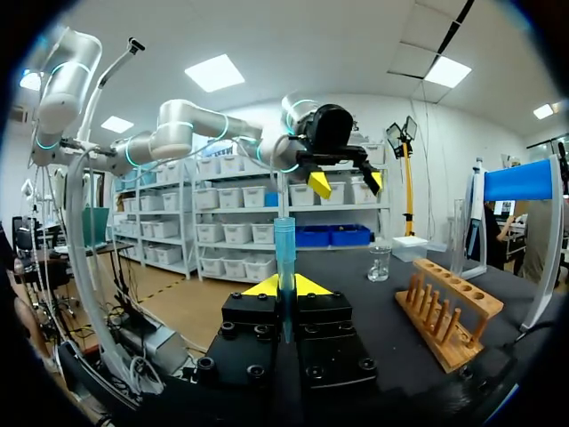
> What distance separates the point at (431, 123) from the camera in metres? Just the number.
2.12
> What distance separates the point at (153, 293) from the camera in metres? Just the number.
1.65
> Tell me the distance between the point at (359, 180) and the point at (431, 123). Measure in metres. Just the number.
1.90
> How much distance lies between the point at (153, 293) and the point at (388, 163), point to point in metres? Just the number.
3.14
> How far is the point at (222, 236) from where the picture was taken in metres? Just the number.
2.32
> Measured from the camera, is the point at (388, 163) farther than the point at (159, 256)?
no
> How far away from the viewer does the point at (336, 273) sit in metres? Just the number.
0.53
